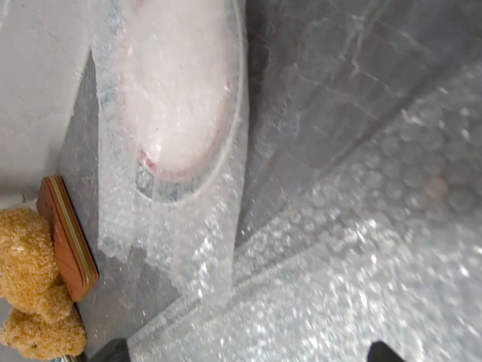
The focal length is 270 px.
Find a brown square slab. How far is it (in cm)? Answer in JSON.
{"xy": [67, 237], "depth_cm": 42.5}
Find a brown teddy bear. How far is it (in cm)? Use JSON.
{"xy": [17, 275], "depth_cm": 45.1}
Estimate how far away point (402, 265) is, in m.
0.147
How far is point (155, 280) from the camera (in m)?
0.320
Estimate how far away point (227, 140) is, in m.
0.182
